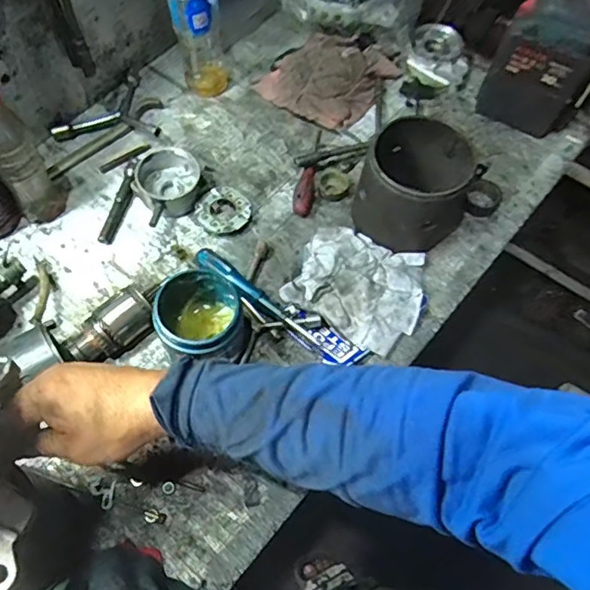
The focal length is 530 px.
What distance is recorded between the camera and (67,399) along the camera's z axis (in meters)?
0.35

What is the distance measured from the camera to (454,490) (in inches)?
13.10

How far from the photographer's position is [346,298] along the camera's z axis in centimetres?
64.5

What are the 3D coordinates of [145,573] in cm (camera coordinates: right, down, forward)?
(-14.5, 27.0, 47.4)

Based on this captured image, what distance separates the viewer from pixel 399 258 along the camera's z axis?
68.1 cm

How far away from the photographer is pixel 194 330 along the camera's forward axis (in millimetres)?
606

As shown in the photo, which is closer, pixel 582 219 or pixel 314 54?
pixel 314 54

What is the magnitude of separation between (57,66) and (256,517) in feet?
2.04

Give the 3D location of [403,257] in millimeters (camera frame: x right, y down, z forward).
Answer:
(132, -43, 682)

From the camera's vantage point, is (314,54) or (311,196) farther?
(314,54)

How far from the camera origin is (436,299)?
0.68 meters

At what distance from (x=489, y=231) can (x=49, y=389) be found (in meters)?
0.59

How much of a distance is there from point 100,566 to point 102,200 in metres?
0.46

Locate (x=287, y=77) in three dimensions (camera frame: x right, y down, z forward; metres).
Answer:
(-0.016, -0.320, 0.837)

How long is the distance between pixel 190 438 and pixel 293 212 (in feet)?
1.33

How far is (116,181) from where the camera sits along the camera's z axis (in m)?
0.72

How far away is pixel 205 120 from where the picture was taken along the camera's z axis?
79.0 centimetres

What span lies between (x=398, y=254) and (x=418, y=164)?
0.381 ft

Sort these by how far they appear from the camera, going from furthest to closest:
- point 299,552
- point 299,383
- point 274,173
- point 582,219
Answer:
point 582,219
point 299,552
point 274,173
point 299,383

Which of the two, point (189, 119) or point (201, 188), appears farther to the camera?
point (189, 119)

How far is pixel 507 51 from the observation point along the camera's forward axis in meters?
0.75

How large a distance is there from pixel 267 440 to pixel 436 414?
0.11 meters

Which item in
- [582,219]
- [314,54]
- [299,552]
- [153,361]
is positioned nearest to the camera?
[153,361]
